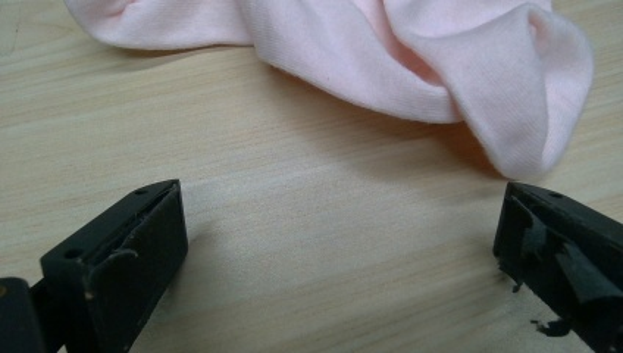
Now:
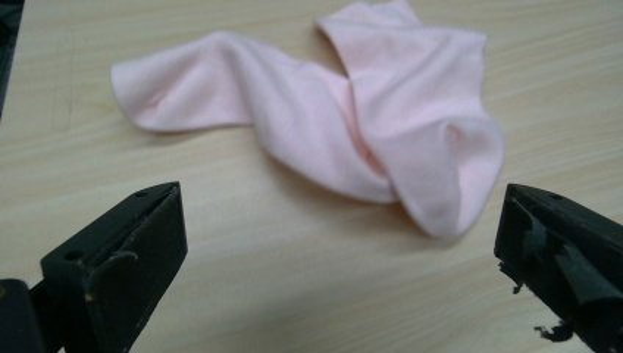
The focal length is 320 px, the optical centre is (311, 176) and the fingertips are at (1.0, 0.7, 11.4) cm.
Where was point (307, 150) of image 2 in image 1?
[324, 55]
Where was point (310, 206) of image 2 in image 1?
[328, 141]
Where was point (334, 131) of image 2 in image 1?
[359, 34]
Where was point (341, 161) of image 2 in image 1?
[373, 66]
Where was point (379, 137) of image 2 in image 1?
[426, 34]
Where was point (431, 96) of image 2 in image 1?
out of view
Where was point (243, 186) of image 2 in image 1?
[238, 117]
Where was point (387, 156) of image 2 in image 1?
[441, 53]
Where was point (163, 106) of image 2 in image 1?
[131, 14]
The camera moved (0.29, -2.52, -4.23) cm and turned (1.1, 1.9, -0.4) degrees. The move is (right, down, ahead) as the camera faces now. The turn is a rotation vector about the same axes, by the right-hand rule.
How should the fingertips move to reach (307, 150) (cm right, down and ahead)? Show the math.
In image 1: (324, 55)
Lens distortion: small
With the camera's turn undone = (324, 55) rotated by (-1.1, -1.9, 0.4) degrees = (314, 62)
Parallax in y = 62 - 150 = -88 px
Pixels from centre = 62 - 176 = -114 px
Depth = (focal length * move down - pixels from centre * move ahead) / parallax = (320 * (-2.52) - (-114) * (-4.23)) / (-88) = (-806.4 - 482.22) / (-88) = -1288.62 / (-88) = 14.6 cm
Right of the camera = (x - centre x) * depth / focal length = (307 - 311) * 14.6 / 320 = -0.2 cm
Down from the camera = (y - centre y) * depth / focal length = (150 - 176) * 14.6 / 320 = -1.2 cm
From the fingertips = (right, down, depth) - fingertips = (-0.2, -1.2, 14.6) - (1.0, 0.7, 11.4) = (-1.2, -1.9, 3.2) cm
Would the fingertips close on that exact spot? no
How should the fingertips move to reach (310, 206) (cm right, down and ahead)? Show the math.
In image 1: (328, 141)
Lens distortion: small
With the camera's turn undone = (328, 141) rotated by (-1.1, -1.9, 0.4) degrees = (318, 147)
Parallax in y = 147 - 206 = -59 px
Pixels from centre = 147 - 176 = -29 px
Depth = (focal length * move down - pixels from centre * move ahead) / parallax = (320 * (-2.52) - (-29) * (-4.23)) / (-59) = (-806.4 - 122.67) / (-59) = -929.07 / (-59) = 15.7 cm
Right of the camera = (x - centre x) * depth / focal length = (310 - 311) * 15.7 / 320 = 0.0 cm
Down from the camera = (y - centre y) * depth / focal length = (206 - 176) * 15.7 / 320 = 1.5 cm
From the fingertips = (right, down, depth) - fingertips = (0.0, 1.5, 15.7) - (1.0, 0.7, 11.4) = (-1.0, 0.8, 4.3) cm
Would the fingertips close on that exact spot? no
